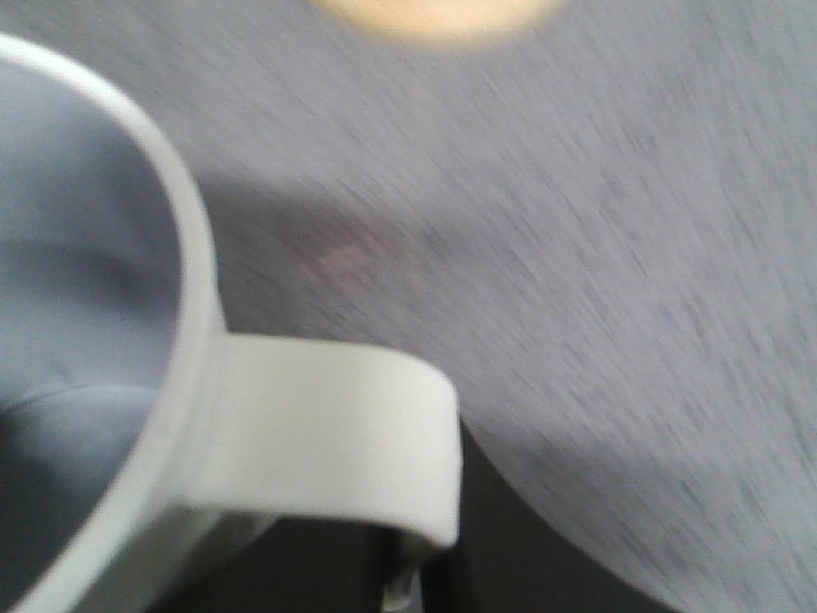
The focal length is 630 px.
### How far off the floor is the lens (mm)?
177mm

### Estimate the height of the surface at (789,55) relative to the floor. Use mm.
0mm

